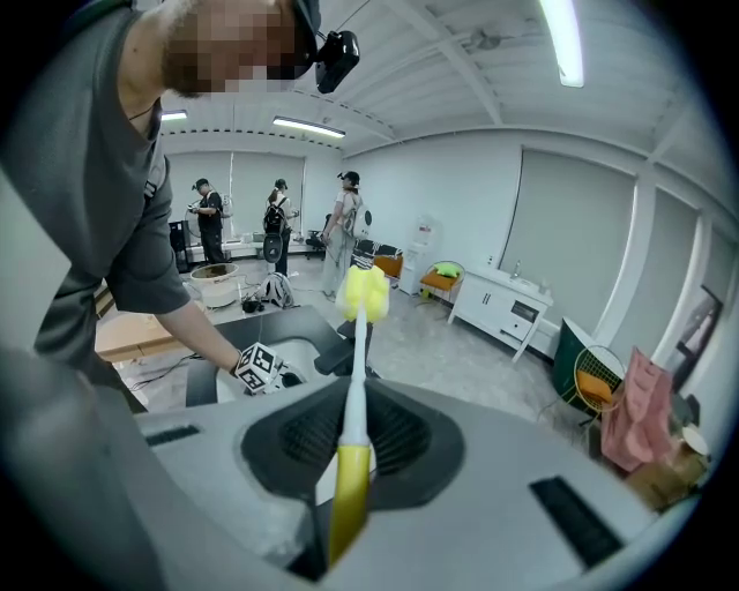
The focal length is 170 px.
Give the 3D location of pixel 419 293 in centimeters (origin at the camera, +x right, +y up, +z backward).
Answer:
(104.4, 2.1, -296.1)

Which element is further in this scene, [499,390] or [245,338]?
[499,390]

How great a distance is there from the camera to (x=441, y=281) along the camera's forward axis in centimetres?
210.4

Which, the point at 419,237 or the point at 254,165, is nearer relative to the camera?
the point at 419,237

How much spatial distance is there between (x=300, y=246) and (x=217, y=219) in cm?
235.0

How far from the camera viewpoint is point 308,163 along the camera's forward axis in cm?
364.9

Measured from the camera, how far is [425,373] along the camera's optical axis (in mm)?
1423

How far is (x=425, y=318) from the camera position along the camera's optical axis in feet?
7.438

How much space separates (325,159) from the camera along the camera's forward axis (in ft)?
12.341

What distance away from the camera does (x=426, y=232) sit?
8.252ft

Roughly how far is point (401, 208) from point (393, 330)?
233.8 cm

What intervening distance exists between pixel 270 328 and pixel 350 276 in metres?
0.545

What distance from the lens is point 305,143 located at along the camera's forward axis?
3335 mm

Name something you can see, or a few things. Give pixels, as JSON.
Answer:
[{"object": "brush handle", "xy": [350, 421]}]

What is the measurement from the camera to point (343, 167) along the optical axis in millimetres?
4076

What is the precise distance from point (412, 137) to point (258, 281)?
3.581 metres

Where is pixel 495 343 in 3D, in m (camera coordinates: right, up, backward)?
(1.735, -0.621, -1.851)

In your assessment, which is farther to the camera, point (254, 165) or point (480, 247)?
point (254, 165)
